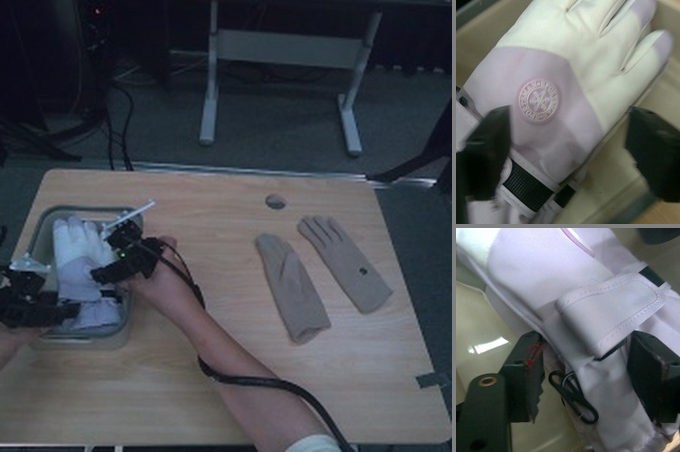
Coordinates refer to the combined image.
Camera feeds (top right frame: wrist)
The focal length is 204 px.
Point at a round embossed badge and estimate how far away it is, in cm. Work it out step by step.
Pixel: (538, 100)
Edges: (538, 79), (538, 121)
Span in the image = 121 - 79 = 42 px
True span ~ 2.7 cm
Depth = focal length * true span / span in the image = 204 * 2.7 / 42 = 13.1 cm
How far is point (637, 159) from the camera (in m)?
0.087
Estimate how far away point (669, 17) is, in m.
0.173
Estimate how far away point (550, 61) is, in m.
0.137
